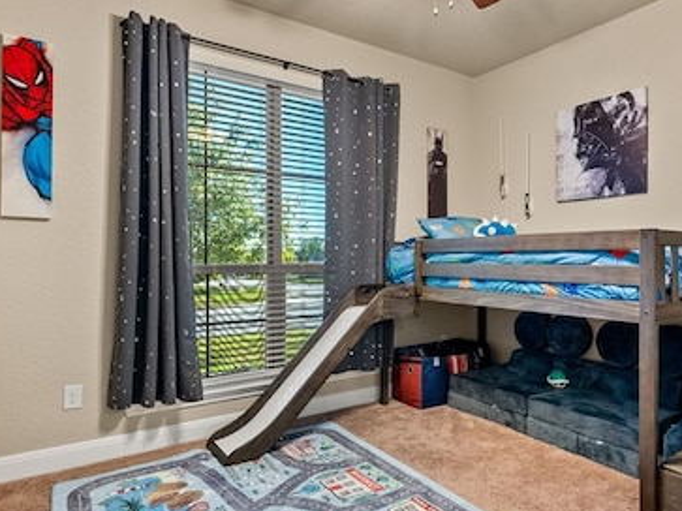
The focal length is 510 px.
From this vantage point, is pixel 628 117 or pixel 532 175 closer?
pixel 628 117

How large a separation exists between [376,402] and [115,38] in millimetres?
2663

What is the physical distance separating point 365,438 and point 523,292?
1202mm

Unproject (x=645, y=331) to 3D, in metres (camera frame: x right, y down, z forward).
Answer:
(1.22, 0.31, 1.91)

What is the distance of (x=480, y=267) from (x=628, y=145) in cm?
124

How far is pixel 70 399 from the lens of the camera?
2685 millimetres

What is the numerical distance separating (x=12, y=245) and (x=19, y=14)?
108 cm

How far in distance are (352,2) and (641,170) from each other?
6.43 feet

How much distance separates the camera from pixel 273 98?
3291 mm

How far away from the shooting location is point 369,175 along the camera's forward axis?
3.42 meters

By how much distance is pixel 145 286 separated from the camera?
2762 mm

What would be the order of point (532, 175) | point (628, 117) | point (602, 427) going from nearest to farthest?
point (602, 427), point (628, 117), point (532, 175)

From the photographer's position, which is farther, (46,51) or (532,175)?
(532,175)

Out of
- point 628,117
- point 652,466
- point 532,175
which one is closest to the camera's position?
point 652,466

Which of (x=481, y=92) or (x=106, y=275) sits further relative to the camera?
(x=481, y=92)

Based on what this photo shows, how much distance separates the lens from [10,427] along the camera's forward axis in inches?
101

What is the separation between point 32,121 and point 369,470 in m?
2.28

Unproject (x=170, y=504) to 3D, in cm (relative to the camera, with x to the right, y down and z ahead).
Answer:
(-69, 103, 218)

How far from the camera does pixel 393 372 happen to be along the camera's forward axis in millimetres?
3597

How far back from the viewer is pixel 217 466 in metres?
2.54

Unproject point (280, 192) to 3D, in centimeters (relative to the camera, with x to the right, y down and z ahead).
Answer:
(-36, -40, 331)

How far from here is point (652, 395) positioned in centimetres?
191

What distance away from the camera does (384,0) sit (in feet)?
9.59
